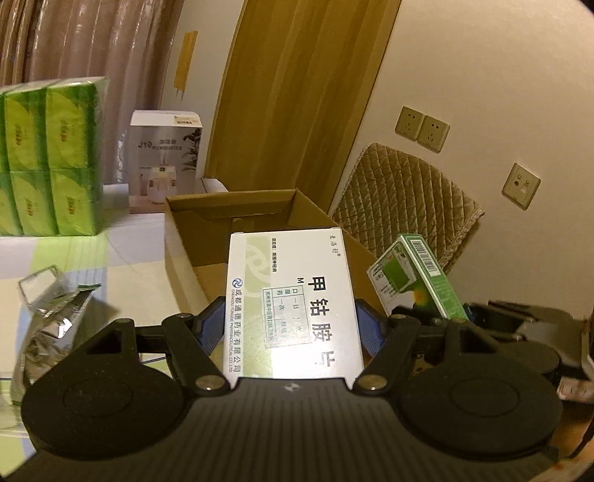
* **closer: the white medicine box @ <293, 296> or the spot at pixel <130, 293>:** the white medicine box @ <293, 296>
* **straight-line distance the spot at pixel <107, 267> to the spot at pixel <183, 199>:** 174 mm
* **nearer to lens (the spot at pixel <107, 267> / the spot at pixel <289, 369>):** the spot at pixel <289, 369>
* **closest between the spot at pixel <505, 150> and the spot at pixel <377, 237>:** the spot at pixel <505, 150>
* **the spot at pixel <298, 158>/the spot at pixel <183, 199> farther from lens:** the spot at pixel <298, 158>
